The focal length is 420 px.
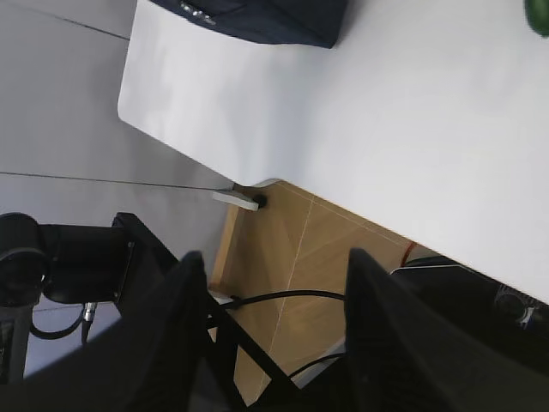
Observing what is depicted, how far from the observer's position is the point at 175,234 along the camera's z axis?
1560 millimetres

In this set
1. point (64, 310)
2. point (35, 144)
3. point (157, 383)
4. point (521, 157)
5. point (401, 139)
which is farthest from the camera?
point (64, 310)

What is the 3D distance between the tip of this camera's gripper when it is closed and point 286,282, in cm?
143.6

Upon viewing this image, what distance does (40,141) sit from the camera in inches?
46.14

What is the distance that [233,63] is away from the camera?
1.592 feet

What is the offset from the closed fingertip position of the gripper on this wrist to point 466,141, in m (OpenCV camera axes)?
(0.125, -0.058, 0.155)

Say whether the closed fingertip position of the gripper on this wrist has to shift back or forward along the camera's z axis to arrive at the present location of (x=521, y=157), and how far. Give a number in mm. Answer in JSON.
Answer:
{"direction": "forward", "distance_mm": 129}

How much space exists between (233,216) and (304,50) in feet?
4.552

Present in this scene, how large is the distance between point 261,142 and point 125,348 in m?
0.372

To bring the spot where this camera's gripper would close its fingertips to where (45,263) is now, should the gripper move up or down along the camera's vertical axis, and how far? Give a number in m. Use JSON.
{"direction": "down", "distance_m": 0.058}

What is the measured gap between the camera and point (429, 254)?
1093 mm

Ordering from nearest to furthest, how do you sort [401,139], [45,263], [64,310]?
1. [401,139]
2. [45,263]
3. [64,310]

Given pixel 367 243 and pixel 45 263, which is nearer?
pixel 45 263

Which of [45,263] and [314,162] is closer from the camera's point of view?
[314,162]

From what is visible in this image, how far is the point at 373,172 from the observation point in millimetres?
329

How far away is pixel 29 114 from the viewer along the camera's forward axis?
1.131 meters

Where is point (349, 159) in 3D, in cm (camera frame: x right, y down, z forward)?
(6.1, -2.6, 34.9)

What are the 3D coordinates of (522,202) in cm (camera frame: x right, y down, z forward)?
(14.4, 0.7, 24.8)

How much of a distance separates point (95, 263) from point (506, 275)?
46.5 cm

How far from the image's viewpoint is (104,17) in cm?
116.0

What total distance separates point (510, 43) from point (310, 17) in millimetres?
148

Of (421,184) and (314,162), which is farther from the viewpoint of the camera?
(314,162)

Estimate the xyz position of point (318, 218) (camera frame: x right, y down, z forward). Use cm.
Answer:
(14.3, 9.4, 141.8)

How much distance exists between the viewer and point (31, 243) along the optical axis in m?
0.482

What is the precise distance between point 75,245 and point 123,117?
28.0 centimetres

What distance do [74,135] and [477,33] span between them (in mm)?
1187

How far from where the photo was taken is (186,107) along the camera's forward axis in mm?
561
